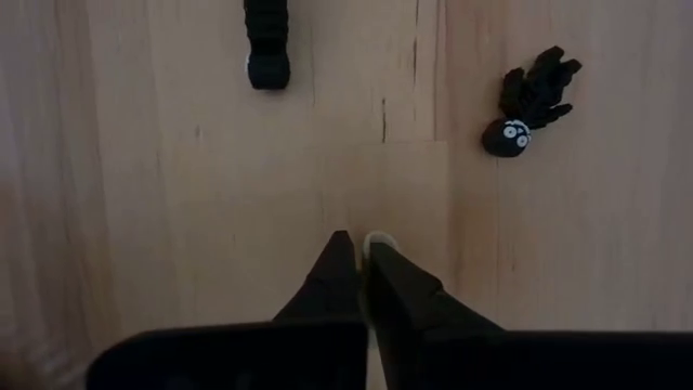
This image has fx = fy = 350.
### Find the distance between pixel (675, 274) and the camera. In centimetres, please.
approx. 12 cm

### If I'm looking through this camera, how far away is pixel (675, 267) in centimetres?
approx. 12 cm

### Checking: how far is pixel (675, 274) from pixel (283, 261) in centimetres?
approx. 14 cm

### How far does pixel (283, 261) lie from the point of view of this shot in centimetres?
approx. 12 cm

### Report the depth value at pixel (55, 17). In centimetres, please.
approx. 11 cm

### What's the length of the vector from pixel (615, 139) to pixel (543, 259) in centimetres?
approx. 5 cm

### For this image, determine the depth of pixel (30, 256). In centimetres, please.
approx. 12 cm

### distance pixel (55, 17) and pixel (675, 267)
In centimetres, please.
approx. 22 cm

